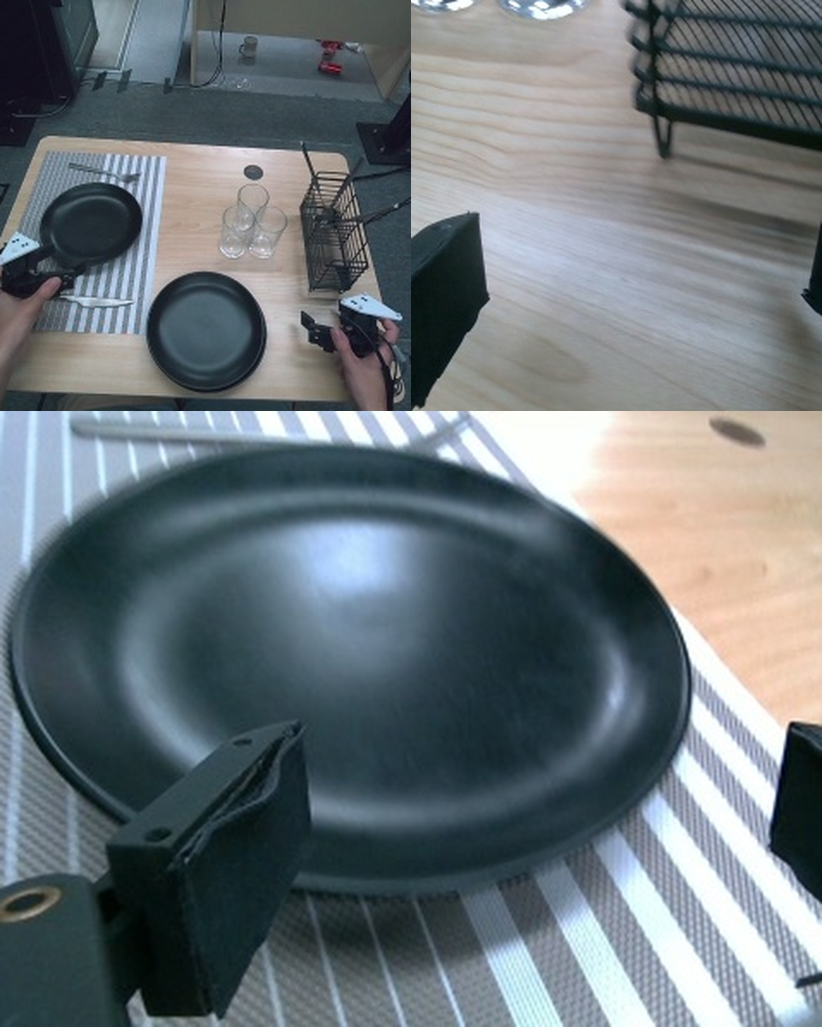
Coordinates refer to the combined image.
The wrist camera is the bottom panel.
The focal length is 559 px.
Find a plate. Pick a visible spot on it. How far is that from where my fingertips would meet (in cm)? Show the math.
Where the fingertips would meet: pixel (543, 750), depth ≈ 11.2 cm
Plate: pixel (347, 653), depth ≈ 19.4 cm
Forward = object depth - fingertip depth = 19.4 - 11.2 = 8.2 cm
Right of the fingertips ≈ -6.0 cm
Down from the fingertips ≈ -2.9 cm
Total distance = √(forward² + right² + down²) = √(8.2² + (-6.0)² + (-2.9)²) = 10.6 cm
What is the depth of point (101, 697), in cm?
14.9
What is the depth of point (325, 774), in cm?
16.2
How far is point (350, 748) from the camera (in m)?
0.17
